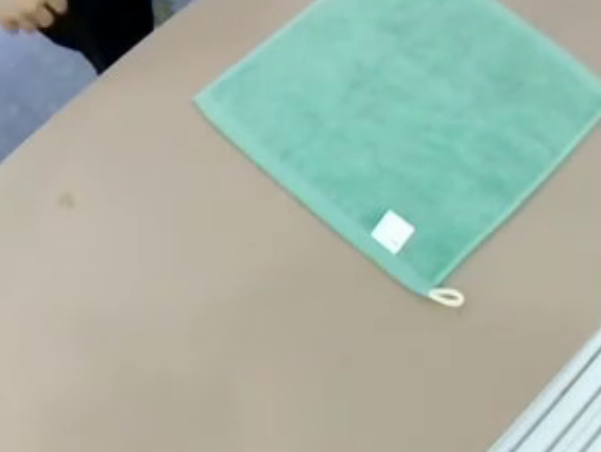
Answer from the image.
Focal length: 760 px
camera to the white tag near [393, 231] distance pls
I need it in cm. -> about 76.6 cm
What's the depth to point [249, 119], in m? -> about 0.833 m
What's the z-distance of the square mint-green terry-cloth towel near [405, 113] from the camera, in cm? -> about 82.4 cm
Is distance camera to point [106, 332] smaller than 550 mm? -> no
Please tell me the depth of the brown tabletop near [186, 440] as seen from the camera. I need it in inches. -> about 27.3 in
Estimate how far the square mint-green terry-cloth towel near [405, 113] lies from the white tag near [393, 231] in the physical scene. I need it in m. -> about 0.142 m
